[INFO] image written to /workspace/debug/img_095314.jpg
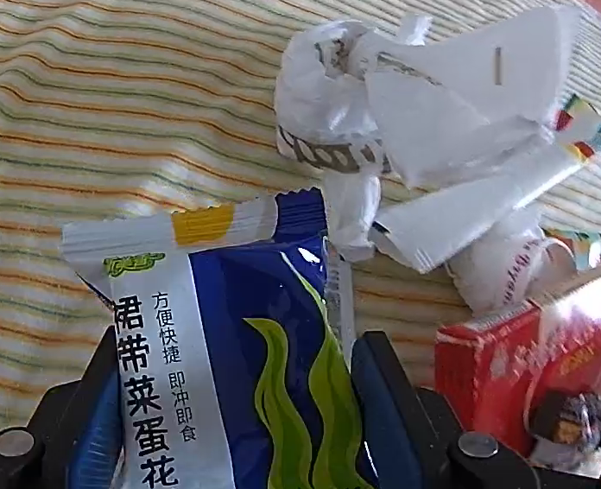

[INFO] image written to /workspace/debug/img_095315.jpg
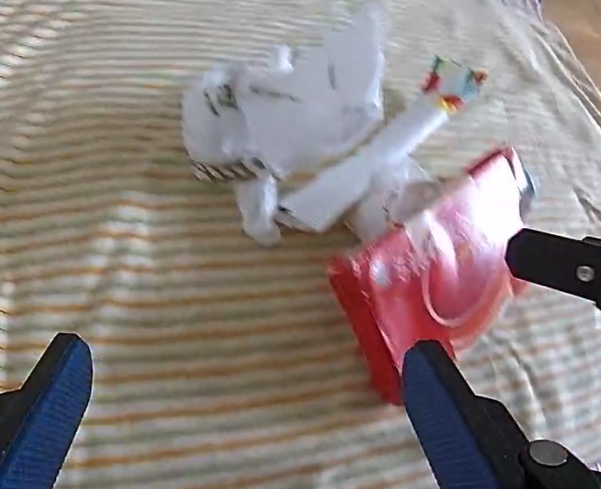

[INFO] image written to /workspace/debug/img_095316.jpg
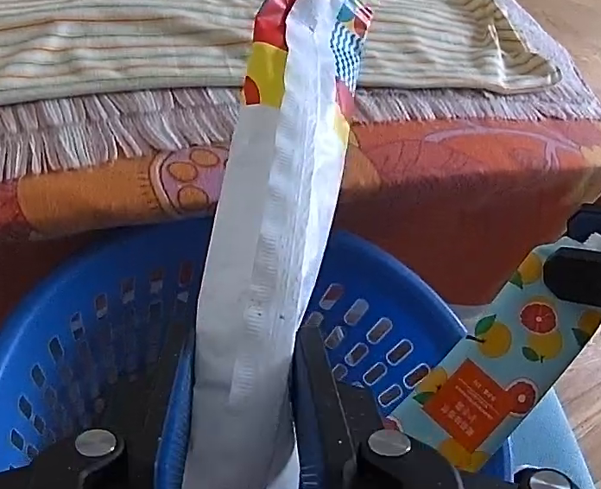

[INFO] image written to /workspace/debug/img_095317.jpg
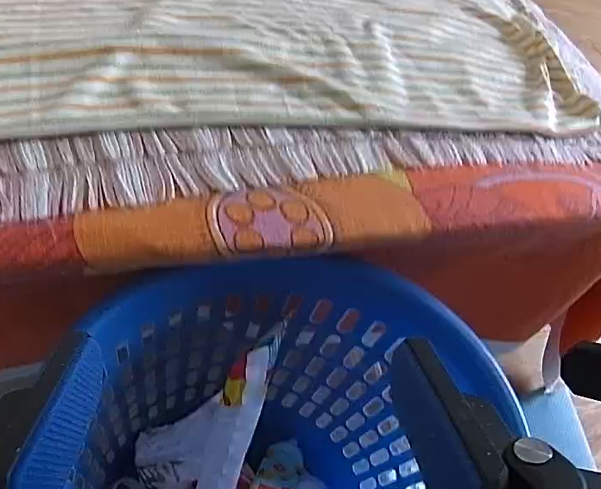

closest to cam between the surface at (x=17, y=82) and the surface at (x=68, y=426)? The surface at (x=68, y=426)
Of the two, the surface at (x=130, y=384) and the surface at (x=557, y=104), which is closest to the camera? The surface at (x=130, y=384)
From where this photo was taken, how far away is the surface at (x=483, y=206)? 27.4 centimeters
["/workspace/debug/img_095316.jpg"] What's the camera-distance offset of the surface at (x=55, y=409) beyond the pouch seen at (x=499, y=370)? 11.3 centimeters
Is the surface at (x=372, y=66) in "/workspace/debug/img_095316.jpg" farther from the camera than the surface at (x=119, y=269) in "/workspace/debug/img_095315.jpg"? Yep
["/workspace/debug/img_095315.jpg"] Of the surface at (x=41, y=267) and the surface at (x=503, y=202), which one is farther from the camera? The surface at (x=503, y=202)
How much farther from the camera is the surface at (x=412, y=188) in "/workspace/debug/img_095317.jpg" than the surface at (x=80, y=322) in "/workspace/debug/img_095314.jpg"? 10.0 centimeters
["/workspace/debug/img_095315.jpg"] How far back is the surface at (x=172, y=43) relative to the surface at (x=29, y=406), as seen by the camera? 25.4 centimeters
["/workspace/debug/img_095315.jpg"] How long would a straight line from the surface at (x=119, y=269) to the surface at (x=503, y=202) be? 20.6 centimeters
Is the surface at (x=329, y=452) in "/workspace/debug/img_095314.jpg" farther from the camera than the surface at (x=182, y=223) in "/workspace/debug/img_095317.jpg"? Nope
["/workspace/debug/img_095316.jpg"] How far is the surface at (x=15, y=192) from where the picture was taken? 18.4 centimeters
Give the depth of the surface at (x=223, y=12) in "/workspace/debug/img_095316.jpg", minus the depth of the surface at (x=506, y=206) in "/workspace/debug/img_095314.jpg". 5.0 centimeters
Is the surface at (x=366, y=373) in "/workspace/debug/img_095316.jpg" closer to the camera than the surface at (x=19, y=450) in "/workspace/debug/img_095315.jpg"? Nope
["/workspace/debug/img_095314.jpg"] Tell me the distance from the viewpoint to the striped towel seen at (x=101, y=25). 20.7 centimeters
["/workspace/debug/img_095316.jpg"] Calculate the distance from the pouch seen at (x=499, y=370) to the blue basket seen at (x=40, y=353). 20.1 centimeters
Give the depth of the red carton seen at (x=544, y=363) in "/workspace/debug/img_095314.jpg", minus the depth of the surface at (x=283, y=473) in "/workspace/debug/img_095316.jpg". 7.4 centimeters
